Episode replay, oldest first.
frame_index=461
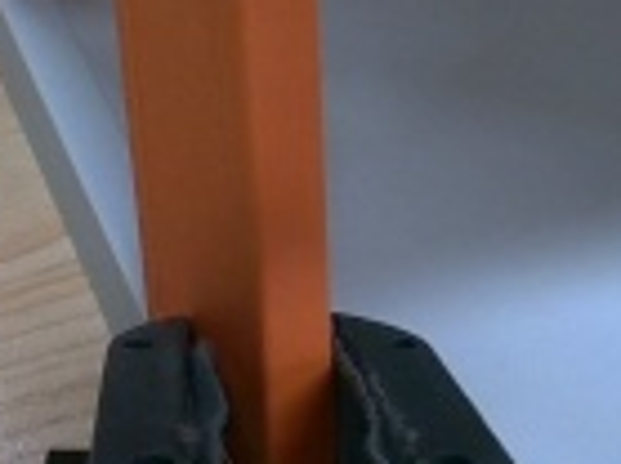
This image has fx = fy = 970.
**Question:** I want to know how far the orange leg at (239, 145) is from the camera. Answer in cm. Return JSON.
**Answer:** {"result_cm": 7.6}

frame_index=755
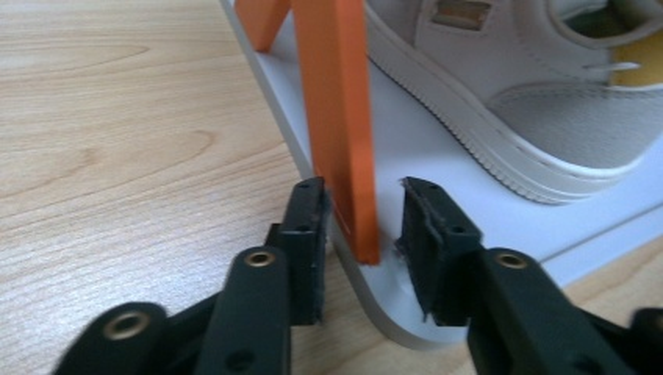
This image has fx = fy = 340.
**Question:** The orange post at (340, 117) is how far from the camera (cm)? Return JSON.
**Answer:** {"result_cm": 8.7}

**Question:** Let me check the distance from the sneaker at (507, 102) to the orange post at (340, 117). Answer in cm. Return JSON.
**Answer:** {"result_cm": 7.3}

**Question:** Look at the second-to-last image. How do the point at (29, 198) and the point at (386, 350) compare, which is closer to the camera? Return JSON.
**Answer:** {"result": "point at (386, 350)"}

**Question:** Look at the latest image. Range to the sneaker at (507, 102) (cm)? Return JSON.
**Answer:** {"result_cm": 12.3}

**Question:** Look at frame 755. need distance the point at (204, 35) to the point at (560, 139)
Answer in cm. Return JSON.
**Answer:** {"result_cm": 16.6}

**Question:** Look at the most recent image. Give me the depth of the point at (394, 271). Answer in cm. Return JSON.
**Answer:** {"result_cm": 10.1}

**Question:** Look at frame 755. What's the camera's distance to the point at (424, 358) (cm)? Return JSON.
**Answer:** {"result_cm": 10.0}

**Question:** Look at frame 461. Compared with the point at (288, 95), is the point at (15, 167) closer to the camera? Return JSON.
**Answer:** {"result": false}

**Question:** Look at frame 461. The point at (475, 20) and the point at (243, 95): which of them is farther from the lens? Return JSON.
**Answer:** {"result": "point at (475, 20)"}

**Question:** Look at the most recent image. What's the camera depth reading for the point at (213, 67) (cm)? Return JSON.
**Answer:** {"result_cm": 15.9}

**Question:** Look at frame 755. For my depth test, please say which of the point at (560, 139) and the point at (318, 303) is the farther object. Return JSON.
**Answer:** {"result": "point at (560, 139)"}

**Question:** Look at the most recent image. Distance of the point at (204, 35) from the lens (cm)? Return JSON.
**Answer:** {"result_cm": 17.2}

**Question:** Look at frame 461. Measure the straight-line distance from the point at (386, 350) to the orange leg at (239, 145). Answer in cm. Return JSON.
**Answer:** {"result_cm": 2.3}

